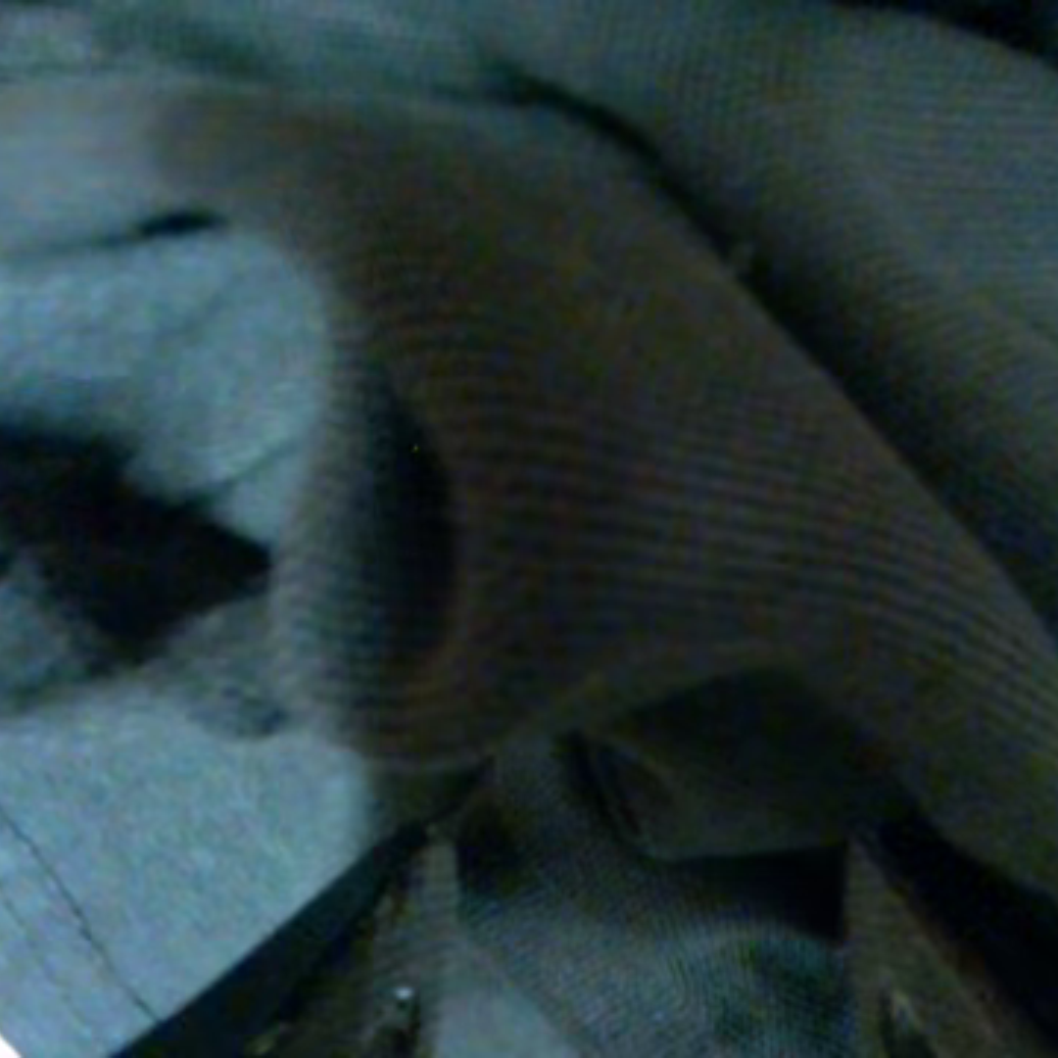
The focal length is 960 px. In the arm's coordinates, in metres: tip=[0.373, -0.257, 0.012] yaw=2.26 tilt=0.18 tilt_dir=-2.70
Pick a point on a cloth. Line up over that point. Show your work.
Cloth: at (862, 407)
Spot straight below the gripper: (644, 870)
Gap right in the picture: about 0.017 m
Gap up in the picture: about 0.048 m
Picture right, in the arm's axes = (cos(yaw), sin(yaw)) = (cos(2.26), sin(2.26)) = (-0.636, 0.772)
Picture up, in the arm's axes = (-sin(yaw), cos(yaw)) = (-0.772, -0.636)
Move = gap right * picture right + gap up * picture up = 0.017 * (-0.636, 0.772) + 0.048 * (-0.772, -0.636) = (-0.048, -0.017) m
Target = tip + move = (0.373, -0.257) + (-0.048, -0.017) = (0.325, -0.274) m
Length of the move = sqrt((-0.048)^2 + (-0.017)^2) = 0.051 m
Lined up already (within 0.02 m)? 0.051 >= 0.02, so no
